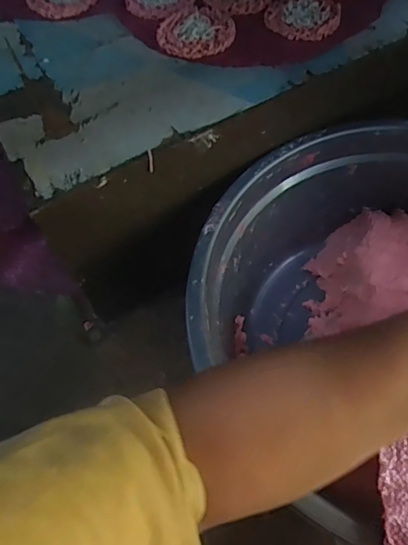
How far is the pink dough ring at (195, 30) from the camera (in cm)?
52.8
